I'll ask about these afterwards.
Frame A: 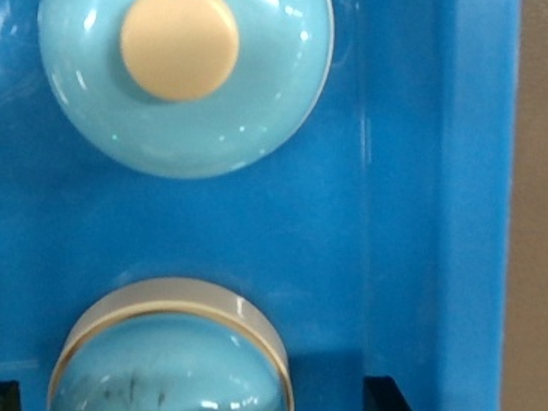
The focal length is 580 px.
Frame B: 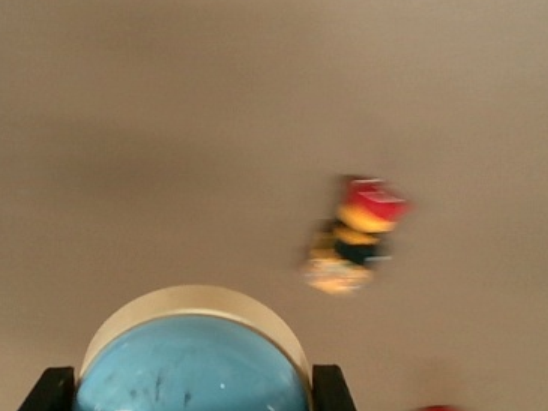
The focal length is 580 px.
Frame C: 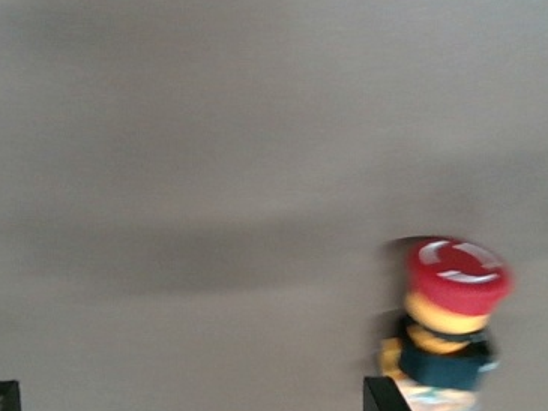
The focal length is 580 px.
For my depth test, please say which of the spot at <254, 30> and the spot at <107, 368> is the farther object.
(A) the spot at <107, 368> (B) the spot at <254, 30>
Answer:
(A)
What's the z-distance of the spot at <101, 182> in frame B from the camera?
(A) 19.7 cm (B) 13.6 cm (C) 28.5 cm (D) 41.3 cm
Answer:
(D)
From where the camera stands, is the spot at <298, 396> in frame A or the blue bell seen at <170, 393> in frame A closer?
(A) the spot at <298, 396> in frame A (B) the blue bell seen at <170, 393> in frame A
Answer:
(B)
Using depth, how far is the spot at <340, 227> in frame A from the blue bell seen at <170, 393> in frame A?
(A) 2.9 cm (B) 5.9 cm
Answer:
(B)
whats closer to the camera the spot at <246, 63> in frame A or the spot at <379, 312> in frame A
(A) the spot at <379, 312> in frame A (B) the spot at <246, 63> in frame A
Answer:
(B)
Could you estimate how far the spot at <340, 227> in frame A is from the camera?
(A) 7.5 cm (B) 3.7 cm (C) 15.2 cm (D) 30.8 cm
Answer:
(C)
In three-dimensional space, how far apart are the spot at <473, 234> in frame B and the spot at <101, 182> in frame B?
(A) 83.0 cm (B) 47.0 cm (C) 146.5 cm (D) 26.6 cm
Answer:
(D)
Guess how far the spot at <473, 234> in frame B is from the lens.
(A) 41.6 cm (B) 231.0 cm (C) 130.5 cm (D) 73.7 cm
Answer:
(A)
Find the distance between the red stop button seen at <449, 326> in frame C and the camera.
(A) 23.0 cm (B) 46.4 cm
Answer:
(A)
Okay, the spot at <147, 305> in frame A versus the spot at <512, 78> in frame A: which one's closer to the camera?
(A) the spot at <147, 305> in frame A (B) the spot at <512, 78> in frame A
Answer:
(B)
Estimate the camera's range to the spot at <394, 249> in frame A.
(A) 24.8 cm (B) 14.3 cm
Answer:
(B)
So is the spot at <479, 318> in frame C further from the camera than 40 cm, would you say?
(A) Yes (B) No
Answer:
(B)
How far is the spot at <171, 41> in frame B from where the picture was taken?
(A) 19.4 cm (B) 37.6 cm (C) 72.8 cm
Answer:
(B)
